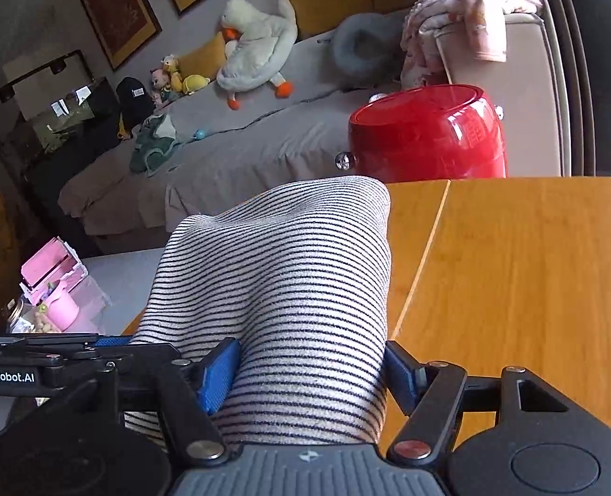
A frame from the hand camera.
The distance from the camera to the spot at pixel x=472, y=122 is 42.7 cm.
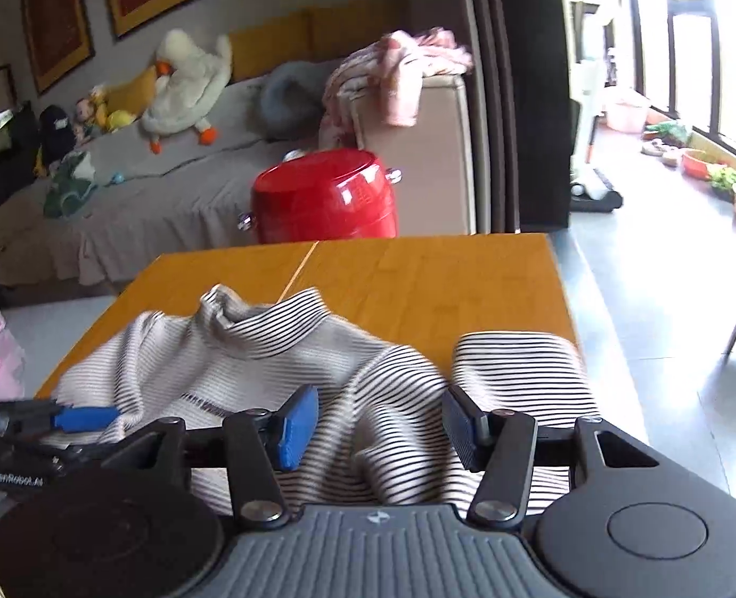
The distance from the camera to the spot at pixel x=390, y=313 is 34.3 cm.
